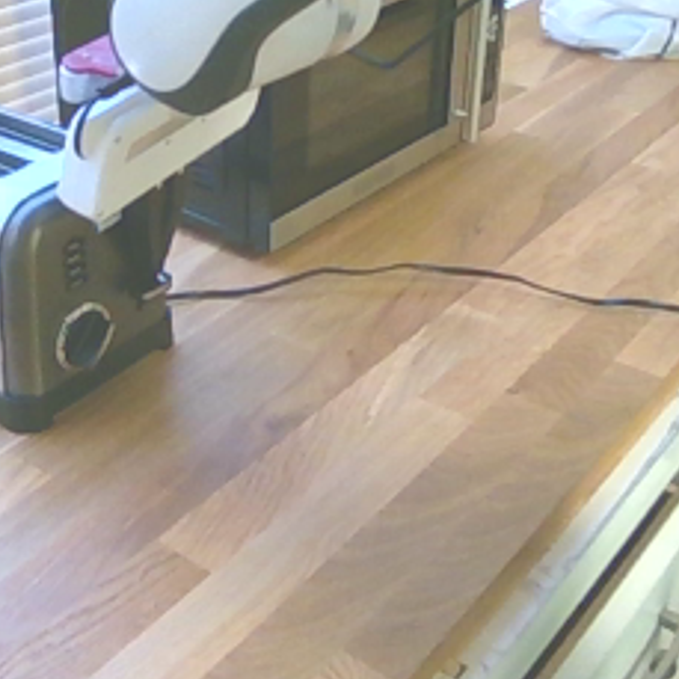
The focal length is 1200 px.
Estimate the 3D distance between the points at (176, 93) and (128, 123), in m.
0.126
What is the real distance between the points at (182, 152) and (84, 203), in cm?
9.8
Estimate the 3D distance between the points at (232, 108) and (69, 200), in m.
0.163
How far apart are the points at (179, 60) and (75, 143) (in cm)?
15.1
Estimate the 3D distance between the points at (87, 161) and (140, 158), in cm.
4.6
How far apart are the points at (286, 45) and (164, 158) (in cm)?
19.1
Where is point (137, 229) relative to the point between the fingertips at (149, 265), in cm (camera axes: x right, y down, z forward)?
-0.7, -2.8, -3.1
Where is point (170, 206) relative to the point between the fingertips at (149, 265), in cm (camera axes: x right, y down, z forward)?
1.9, -4.5, -3.8
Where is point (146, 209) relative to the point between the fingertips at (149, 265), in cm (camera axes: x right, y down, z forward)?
0.2, -4.3, -5.2
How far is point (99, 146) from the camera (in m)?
0.776
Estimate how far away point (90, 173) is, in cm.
78.5
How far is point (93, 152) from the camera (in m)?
0.779
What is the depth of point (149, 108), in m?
0.799
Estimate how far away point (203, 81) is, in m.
0.652
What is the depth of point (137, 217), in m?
0.898
